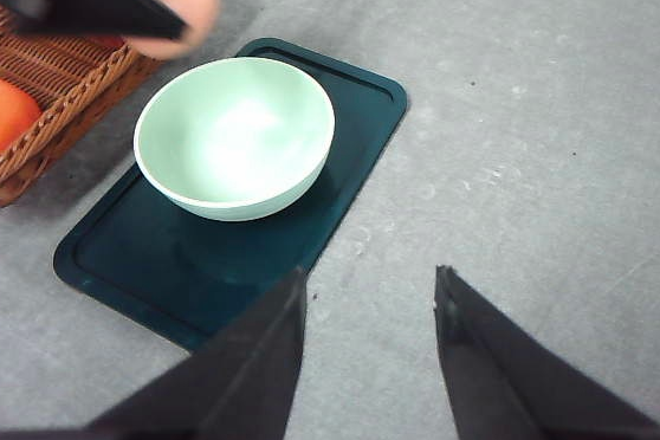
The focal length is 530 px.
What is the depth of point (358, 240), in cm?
38.8
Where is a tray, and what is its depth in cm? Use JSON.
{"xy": [182, 272], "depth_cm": 36.7}
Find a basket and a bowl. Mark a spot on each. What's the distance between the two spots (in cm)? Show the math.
Basket: at (69, 101), depth ~ 38.1 cm
Bowl: at (234, 136), depth ~ 41.9 cm
Offset across the image ~ 11.0 cm
Depth offset = 41.9 - 38.1 = 3.8 cm
Straight-line distance = sqrt(offset across the image**2 + depth offset**2) = sqrt(11.0**2 + 3.8**2) = 11.6 cm
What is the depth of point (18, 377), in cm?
32.8
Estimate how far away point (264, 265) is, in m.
0.371
